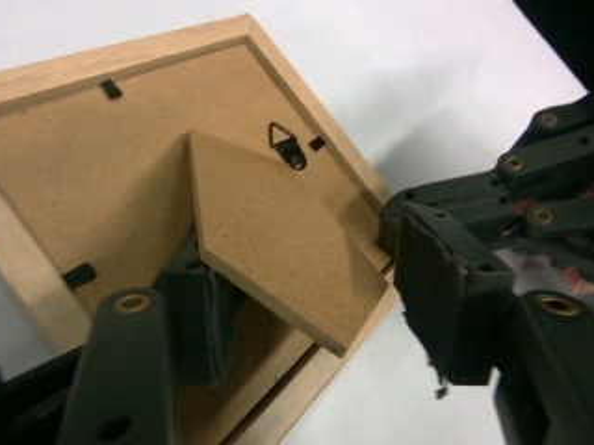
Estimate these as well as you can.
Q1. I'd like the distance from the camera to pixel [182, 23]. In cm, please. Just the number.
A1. 18.0

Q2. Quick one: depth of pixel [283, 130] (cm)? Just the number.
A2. 14.7

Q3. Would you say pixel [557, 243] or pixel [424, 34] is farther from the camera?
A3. pixel [424, 34]

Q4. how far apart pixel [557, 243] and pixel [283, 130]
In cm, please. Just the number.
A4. 9.7

